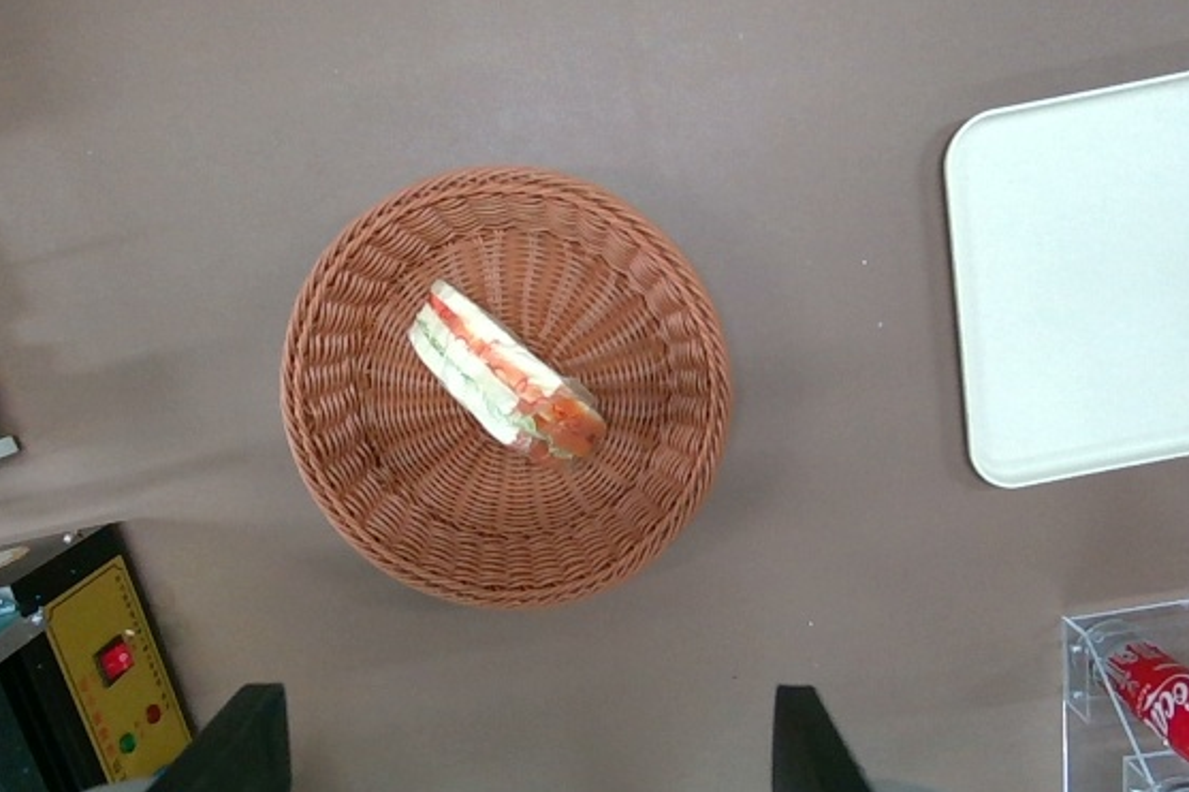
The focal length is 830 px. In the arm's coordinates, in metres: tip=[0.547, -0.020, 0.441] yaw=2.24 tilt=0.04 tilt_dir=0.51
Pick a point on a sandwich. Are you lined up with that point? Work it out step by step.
Sandwich: at (506, 372)
Where the gripper would land: (578, 406)
Offset right in the picture ≈ -0.041 m
Offset up in the picture ≈ 0.021 m
Picture right, in the arm's axes = (cos(yaw), sin(yaw)) = (cos(2.24), sin(2.24)) = (-0.620, 0.784)
Picture up, in the arm's axes = (-sin(yaw), cos(yaw)) = (-0.784, -0.620)
Move = offset right * picture right + offset up * picture up = -0.041 * (-0.620, 0.784) + 0.021 * (-0.784, -0.620) = (0.009, -0.045) m
New position = tip + move = (0.547, -0.020) + (0.009, -0.045) = (0.556, -0.065) m
Distance to move = sqrt(0.009^2 + (-0.045)^2) = 0.046 m
Lined up (within 0.02 m)? 0.046 >= 0.02, so no
